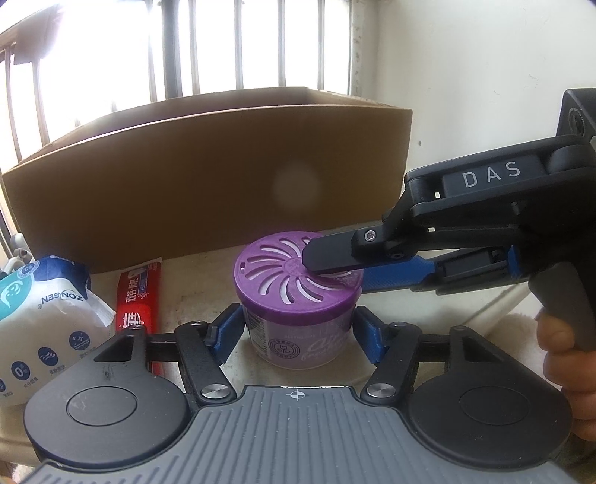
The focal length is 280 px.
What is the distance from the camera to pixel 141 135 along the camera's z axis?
0.597 ft

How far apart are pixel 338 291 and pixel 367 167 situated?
197 millimetres

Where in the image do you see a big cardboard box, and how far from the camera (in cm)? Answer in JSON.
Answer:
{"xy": [209, 186], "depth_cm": 23.0}

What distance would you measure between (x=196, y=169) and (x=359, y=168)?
6.28 inches

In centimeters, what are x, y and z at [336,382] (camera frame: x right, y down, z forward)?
(1.8, 7.1, 13.5)

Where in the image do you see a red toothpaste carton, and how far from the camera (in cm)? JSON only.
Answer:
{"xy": [138, 298], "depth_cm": 18.2}

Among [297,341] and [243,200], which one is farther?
[243,200]

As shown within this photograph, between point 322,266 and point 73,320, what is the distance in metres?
0.150

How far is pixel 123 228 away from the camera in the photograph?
0.216m

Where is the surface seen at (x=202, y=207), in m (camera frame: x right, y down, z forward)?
(-0.089, -0.036, 0.237)

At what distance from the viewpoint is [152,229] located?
0.229m

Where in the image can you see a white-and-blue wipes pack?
(41,317)

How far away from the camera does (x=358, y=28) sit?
0.658m

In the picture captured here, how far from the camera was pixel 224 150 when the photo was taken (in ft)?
0.711

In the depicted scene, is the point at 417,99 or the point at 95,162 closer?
the point at 95,162

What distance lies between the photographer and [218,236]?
0.259 meters

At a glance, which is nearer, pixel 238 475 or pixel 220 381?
pixel 238 475

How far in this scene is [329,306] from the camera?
113 millimetres

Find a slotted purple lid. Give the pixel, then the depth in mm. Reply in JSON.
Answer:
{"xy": [283, 276], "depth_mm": 128}

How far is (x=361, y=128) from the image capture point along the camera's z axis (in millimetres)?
251

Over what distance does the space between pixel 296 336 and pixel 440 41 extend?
75.3cm
